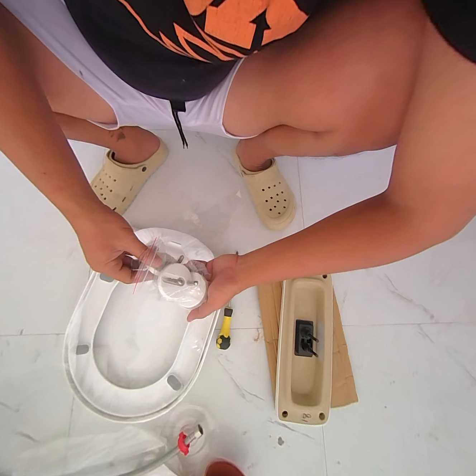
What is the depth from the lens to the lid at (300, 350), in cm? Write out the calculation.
Opposite edges: (308, 277), (302, 423)
True size across the line of sight ≈ 36.0 cm
Apparent size = √((308 - 302)² + (423 - 277)²) = 146 px
Focal length ≈ 200 px
Depth = focal length · true size / apparent size = 200 · 36.0 / 146 = 49.3 cm
